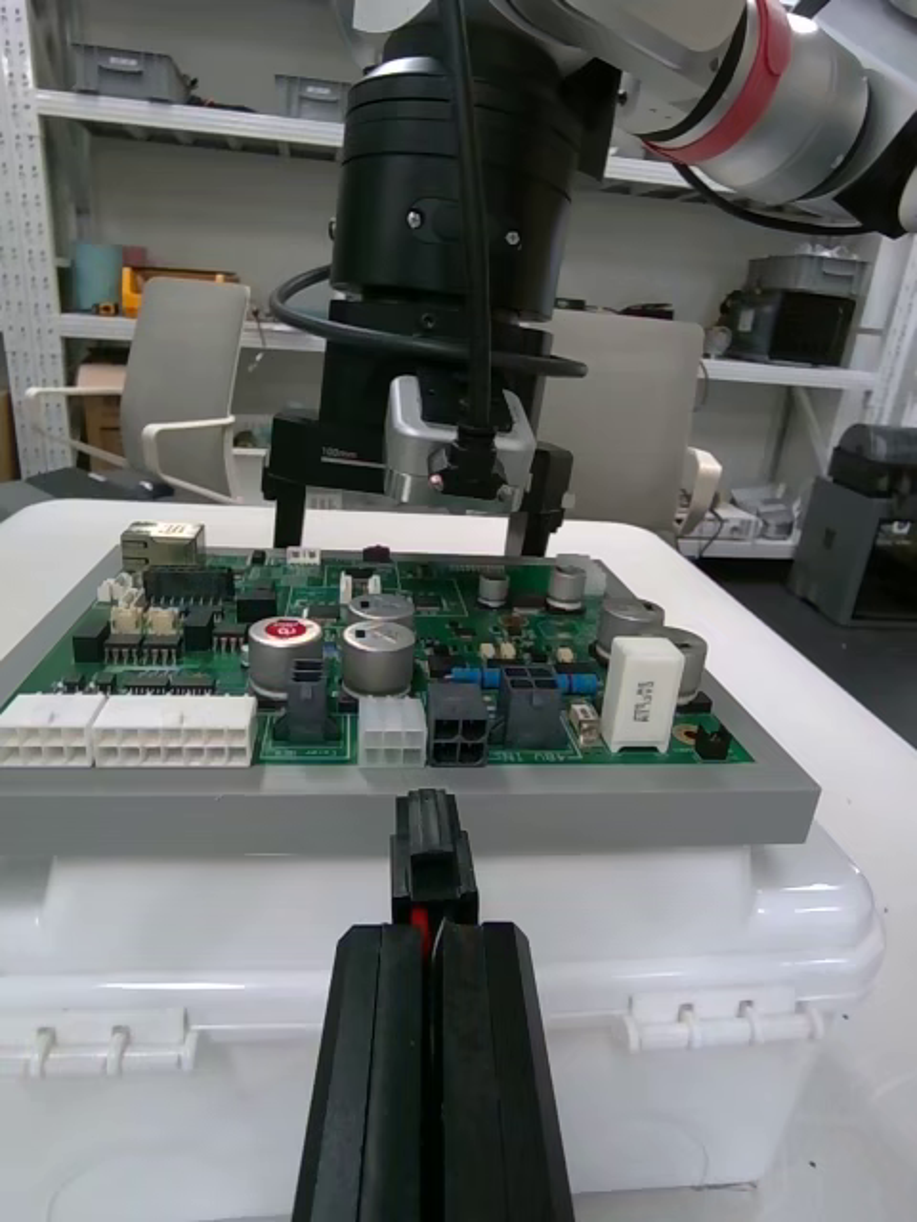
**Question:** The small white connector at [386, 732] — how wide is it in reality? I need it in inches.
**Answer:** 0.6 in

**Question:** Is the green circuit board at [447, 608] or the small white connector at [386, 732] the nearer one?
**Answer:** The small white connector

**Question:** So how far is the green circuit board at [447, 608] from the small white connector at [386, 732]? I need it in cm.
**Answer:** 9.1 cm

